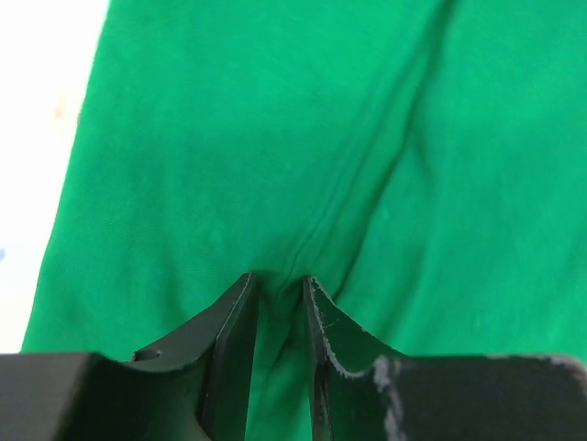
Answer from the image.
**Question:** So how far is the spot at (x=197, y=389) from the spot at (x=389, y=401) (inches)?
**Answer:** 1.6in

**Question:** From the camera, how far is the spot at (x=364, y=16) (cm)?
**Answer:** 14.2cm

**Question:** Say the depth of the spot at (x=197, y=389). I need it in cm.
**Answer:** 6.2cm

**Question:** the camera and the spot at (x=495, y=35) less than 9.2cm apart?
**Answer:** no

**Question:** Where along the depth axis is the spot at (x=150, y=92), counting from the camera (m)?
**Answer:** 0.137m

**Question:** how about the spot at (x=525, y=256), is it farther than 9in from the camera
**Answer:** no

